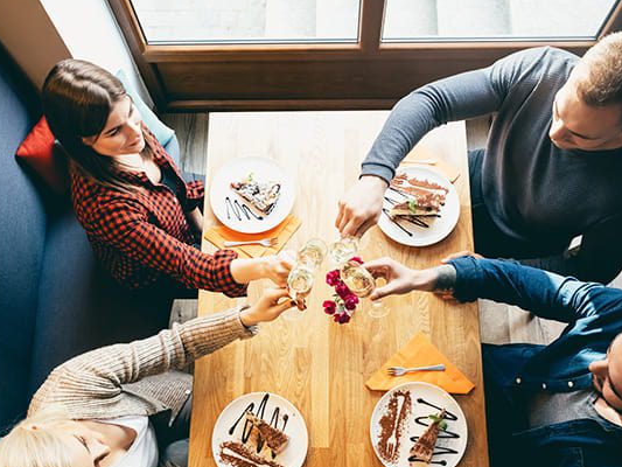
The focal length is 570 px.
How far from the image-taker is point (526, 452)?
5.72 feet

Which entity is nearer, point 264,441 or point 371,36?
point 264,441

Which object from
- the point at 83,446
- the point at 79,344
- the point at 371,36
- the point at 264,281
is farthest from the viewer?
the point at 371,36

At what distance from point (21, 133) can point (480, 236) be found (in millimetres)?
1921

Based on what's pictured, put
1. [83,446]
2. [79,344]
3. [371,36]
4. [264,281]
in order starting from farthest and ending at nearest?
1. [371,36]
2. [79,344]
3. [264,281]
4. [83,446]

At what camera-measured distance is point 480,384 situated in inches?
65.5

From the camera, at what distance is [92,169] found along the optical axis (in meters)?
1.84

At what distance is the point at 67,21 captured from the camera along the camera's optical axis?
2.18 meters

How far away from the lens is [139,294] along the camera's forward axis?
225 centimetres

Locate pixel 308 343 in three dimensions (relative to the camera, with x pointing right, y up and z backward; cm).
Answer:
(-1, -34, -172)

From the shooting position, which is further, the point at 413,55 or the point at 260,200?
the point at 413,55

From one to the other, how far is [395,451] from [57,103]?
1.43 meters

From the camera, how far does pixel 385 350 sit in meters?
1.72

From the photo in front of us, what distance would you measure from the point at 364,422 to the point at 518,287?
0.61m

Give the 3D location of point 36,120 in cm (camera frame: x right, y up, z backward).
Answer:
(-120, 49, -248)

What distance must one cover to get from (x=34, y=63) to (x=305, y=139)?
1.22 m

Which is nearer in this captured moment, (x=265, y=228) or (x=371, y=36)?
(x=265, y=228)

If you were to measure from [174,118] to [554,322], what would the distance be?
7.21 feet

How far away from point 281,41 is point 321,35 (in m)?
0.19

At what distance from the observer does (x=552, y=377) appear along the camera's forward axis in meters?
1.71

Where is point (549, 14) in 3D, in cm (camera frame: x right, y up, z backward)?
(111, 102, -273)

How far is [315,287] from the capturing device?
5.75 ft

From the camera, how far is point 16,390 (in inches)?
84.7
